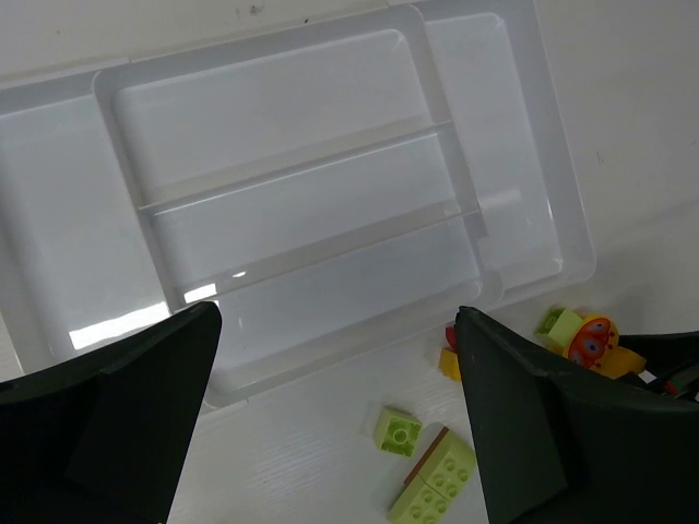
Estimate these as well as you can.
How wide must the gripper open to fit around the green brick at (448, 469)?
3.6 cm.
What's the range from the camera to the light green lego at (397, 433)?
36.8 cm.
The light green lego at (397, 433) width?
3.6 cm.
